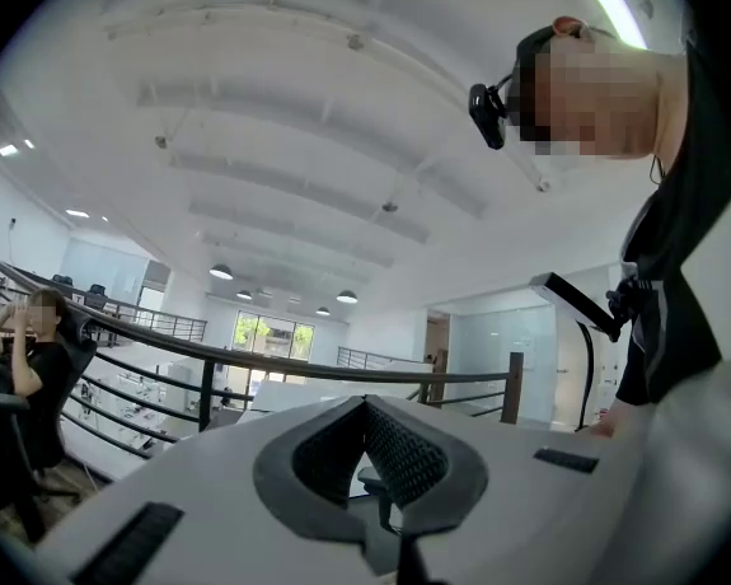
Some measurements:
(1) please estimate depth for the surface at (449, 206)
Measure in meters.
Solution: roughly 3.724 m
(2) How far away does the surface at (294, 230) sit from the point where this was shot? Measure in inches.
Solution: roughly 192.2 in
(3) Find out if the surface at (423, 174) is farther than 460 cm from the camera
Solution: no
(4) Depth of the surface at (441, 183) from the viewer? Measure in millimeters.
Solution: roughly 3213 mm
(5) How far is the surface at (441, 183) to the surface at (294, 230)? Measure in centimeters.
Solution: roughly 375.0 cm
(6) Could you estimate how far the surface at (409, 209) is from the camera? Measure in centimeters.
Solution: roughly 398.9 cm
